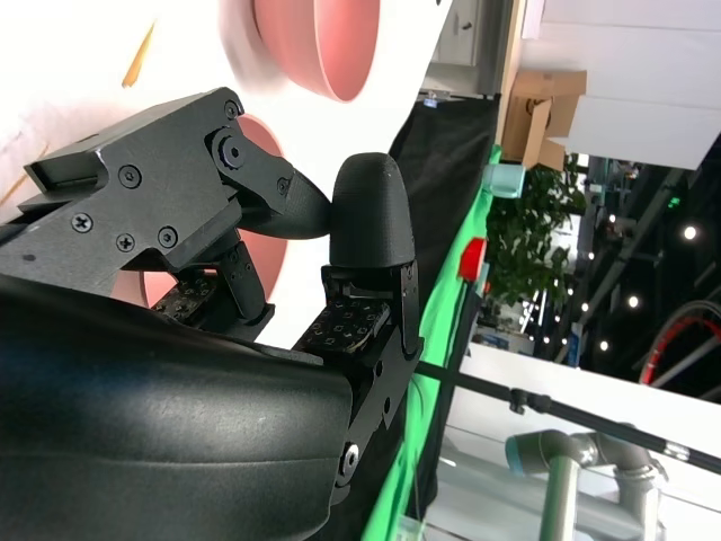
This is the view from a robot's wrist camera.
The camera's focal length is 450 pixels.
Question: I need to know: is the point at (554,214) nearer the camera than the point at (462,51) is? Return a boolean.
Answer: false

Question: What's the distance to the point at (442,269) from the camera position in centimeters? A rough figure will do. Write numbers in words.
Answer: ninety-two centimetres

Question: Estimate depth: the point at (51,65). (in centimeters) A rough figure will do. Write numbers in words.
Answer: seventeen centimetres

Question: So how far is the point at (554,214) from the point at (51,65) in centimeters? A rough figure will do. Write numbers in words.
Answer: four hundred twenty-seven centimetres

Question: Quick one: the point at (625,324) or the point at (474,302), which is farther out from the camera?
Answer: the point at (625,324)

